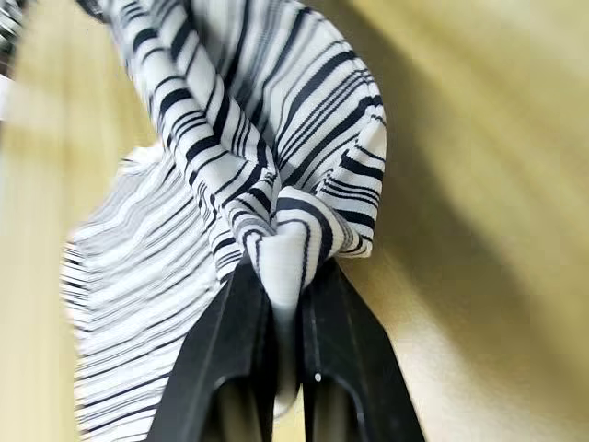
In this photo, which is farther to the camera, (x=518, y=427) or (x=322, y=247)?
(x=518, y=427)

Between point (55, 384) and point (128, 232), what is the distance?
0.654ft

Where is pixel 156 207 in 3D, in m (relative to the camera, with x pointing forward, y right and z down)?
(0.226, -0.114, -0.023)

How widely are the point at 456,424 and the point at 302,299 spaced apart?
3.44 inches

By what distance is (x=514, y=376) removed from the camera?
0.10m

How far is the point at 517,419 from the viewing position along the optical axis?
0.09 meters

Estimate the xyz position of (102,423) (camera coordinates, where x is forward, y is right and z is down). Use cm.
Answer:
(21.3, -15.0, 14.4)

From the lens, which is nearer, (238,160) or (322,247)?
(322,247)

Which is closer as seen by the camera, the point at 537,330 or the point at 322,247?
the point at 322,247

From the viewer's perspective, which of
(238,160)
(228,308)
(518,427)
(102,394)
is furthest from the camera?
(102,394)

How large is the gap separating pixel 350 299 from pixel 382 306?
66mm

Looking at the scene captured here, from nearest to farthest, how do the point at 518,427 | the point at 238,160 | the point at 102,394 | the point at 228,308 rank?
1. the point at 228,308
2. the point at 518,427
3. the point at 238,160
4. the point at 102,394

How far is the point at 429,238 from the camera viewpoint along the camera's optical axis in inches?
4.56

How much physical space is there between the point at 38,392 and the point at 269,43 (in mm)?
432

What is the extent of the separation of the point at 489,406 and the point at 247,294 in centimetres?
9.8

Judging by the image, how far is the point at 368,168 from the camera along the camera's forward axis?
0.11 meters

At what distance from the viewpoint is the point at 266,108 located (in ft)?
0.49

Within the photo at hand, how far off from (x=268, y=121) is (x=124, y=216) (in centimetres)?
17.8

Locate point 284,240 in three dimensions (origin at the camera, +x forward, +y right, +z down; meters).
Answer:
(0.064, -0.003, 0.001)

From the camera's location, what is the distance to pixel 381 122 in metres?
0.11

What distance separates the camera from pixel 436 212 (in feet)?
0.38

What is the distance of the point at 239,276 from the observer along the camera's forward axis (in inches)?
2.67

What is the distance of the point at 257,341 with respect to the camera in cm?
5.5
